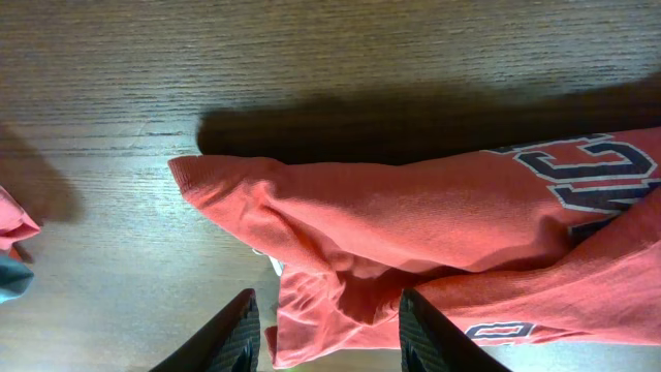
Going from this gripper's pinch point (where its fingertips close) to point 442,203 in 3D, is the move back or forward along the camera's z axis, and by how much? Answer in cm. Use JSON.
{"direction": "forward", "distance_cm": 3.2}

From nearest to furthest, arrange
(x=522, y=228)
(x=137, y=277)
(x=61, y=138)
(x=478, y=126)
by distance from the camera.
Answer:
(x=522, y=228), (x=478, y=126), (x=61, y=138), (x=137, y=277)

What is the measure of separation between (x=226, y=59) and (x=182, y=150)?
57 millimetres

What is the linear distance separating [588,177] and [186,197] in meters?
0.161

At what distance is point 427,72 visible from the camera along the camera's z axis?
5.26 inches

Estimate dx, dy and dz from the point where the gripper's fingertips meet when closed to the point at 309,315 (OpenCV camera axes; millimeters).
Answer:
(-14, 56, 137)

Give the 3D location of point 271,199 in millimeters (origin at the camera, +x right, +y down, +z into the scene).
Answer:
(-25, 6, 141)

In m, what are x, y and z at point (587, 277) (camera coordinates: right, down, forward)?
(0.095, 0.034, 0.123)

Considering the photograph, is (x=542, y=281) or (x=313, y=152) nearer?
(x=542, y=281)

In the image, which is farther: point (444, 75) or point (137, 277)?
point (137, 277)

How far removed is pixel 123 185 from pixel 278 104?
11.0 centimetres

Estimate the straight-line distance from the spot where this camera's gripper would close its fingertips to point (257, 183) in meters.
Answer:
0.063

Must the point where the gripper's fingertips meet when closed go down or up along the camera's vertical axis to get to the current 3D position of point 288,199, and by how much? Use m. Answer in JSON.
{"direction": "up", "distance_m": 0.028}

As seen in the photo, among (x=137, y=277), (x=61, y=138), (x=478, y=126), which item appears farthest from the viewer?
(x=137, y=277)

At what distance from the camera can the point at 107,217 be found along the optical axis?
210 mm

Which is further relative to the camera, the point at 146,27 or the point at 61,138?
the point at 61,138

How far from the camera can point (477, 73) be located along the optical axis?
132 mm

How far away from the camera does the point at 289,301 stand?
0.225m

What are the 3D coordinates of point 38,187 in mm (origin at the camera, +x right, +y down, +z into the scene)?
(-174, 1, 197)

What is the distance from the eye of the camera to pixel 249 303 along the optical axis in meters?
0.084

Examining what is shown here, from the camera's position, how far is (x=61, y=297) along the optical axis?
0.286 meters

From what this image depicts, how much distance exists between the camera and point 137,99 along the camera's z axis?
0.500 ft

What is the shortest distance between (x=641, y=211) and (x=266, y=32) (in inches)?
5.97

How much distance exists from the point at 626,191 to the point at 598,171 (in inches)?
0.46

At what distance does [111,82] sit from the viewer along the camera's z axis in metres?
0.148

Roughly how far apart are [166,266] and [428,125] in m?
0.203

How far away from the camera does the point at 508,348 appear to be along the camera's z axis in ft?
0.921
